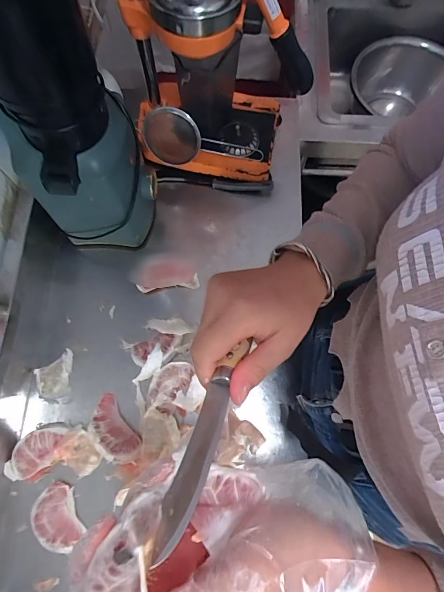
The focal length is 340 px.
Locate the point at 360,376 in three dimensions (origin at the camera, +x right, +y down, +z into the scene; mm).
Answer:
(118, 69, 292)

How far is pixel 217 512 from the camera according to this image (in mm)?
179

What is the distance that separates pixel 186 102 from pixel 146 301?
1.276 feet

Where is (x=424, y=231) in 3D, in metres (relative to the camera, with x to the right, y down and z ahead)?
(0.126, -0.040, 0.214)

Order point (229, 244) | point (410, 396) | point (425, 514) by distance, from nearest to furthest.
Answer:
point (410, 396) → point (425, 514) → point (229, 244)

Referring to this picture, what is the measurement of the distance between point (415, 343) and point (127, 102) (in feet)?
2.53

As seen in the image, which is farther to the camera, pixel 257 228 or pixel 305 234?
pixel 257 228

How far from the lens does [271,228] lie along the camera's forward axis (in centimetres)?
63.4

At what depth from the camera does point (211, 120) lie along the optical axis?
640 mm

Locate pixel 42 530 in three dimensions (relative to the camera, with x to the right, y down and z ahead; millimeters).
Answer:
(-235, 307, 449)

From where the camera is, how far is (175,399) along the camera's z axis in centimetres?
50.0

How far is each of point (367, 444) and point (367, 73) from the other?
0.94m

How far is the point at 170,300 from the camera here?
57.1 cm

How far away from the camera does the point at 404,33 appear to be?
0.86 m

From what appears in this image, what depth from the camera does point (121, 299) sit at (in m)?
0.57

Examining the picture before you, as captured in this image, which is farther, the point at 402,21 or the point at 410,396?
the point at 402,21

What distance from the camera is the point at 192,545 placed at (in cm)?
16.8

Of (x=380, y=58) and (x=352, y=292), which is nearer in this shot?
(x=352, y=292)

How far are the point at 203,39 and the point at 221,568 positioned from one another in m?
0.53

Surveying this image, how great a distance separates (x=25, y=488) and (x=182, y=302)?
34.4 cm

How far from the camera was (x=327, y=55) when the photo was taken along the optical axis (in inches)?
31.55

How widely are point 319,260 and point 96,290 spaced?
413 millimetres

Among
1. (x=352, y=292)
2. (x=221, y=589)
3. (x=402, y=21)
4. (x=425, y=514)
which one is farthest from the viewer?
(x=402, y=21)
